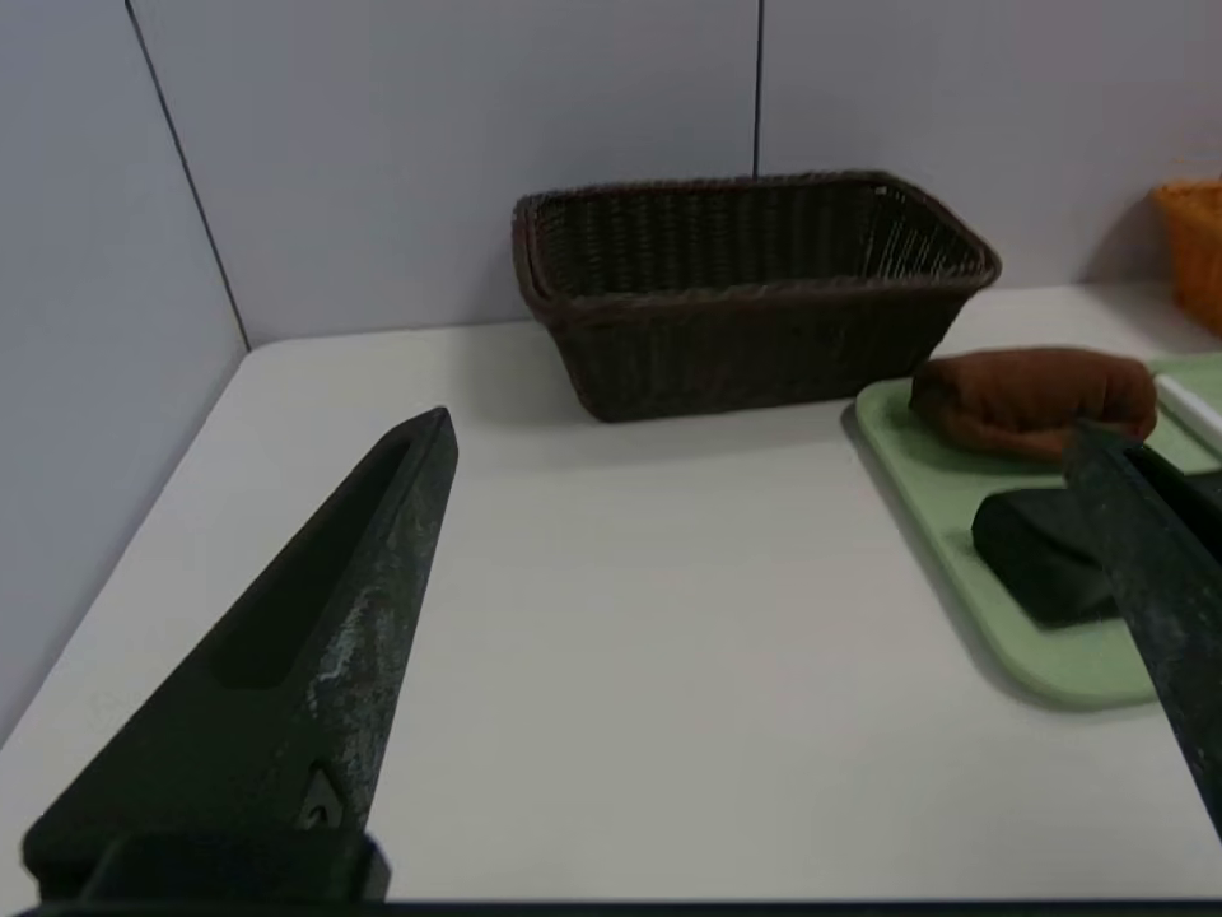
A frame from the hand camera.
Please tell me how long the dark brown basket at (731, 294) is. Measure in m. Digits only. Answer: 0.281
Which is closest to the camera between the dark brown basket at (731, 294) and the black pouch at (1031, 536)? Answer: black pouch
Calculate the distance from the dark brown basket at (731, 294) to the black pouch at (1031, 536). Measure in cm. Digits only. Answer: 20.2
